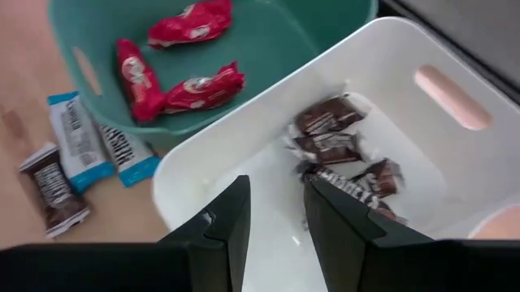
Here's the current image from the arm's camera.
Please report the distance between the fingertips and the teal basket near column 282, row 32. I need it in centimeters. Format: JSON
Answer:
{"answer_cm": 21}
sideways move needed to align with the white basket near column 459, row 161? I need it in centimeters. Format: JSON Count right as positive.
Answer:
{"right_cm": 13}
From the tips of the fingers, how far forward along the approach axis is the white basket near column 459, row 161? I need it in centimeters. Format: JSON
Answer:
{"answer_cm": 8}
